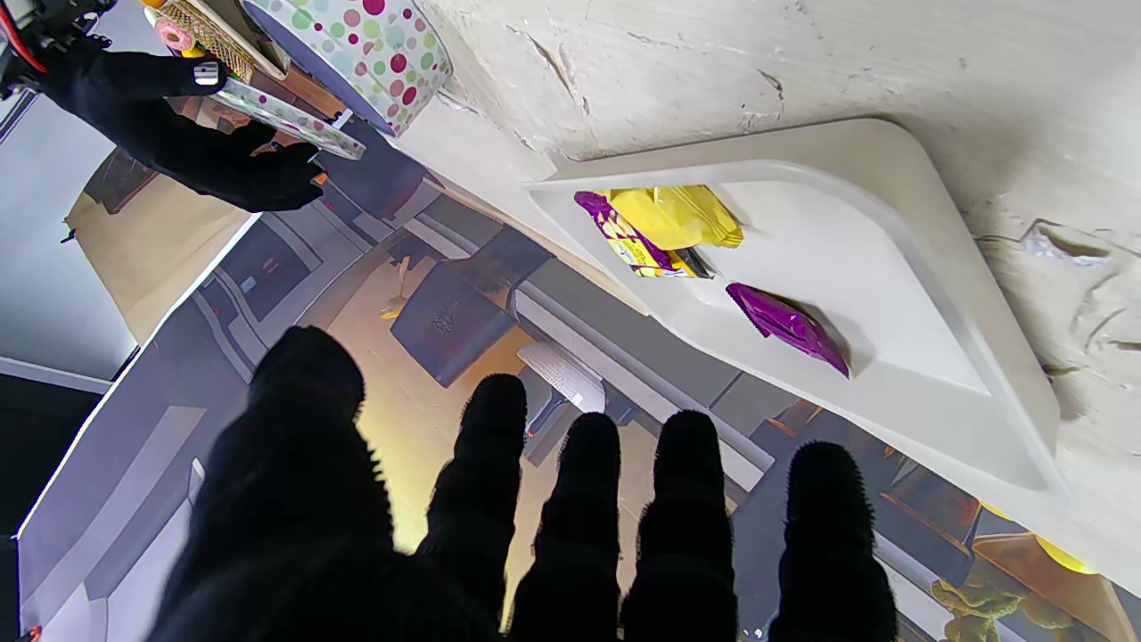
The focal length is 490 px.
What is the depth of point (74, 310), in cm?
271.5
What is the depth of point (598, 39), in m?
0.234
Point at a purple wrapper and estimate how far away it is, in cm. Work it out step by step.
Position in the image: (788, 329)
Edge pixels: (730, 296), (839, 349)
Apparent size = sqrt((839 - 730)^2 + (349 - 296)^2) = 121 px
True size: about 7.7 cm
Depth = focal length * true size / apparent size = 490 * 7.7 / 121 = 31.2 cm
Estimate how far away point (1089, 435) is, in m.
0.227
